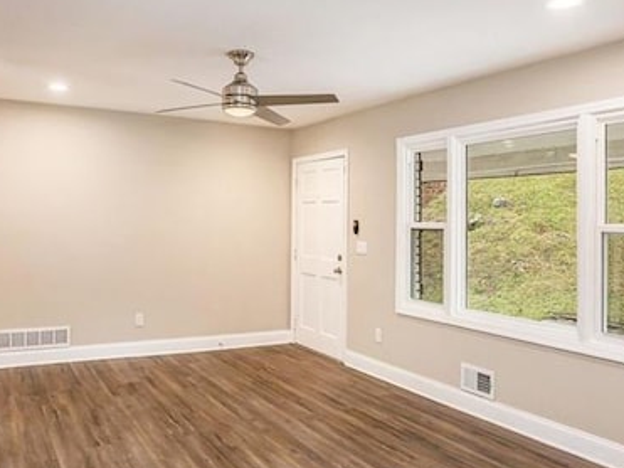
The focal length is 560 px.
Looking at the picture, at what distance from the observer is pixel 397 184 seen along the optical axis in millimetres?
5234

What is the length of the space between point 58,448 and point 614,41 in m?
4.27

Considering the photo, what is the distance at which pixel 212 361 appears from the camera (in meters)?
5.80

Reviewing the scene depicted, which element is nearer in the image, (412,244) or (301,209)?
(412,244)

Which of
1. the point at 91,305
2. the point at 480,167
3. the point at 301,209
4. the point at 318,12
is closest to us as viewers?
the point at 318,12

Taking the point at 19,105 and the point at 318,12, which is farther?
the point at 19,105

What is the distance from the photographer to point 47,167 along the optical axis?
5433 mm

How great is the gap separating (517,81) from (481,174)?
765 mm

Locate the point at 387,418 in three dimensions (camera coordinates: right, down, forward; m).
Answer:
(0.56, 1.38, 4.28)

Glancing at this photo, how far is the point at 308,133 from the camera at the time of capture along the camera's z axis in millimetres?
6526

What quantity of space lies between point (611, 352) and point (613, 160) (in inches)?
46.9

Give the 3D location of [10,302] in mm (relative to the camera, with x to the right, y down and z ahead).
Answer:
(-2945, 665, 5287)

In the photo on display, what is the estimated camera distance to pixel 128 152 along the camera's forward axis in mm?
5846

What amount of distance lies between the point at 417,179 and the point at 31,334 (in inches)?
158

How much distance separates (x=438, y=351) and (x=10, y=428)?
331 cm

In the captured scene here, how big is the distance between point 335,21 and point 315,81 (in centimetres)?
132

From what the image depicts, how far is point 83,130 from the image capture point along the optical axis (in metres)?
5.61

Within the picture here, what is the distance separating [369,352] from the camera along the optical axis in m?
5.56

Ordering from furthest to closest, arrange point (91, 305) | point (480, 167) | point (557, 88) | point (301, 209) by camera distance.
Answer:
1. point (301, 209)
2. point (91, 305)
3. point (480, 167)
4. point (557, 88)

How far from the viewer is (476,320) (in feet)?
14.7

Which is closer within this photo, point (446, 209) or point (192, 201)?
point (446, 209)

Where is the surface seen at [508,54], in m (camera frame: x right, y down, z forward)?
(1.30, -1.20, 3.84)

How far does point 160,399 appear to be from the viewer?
449cm
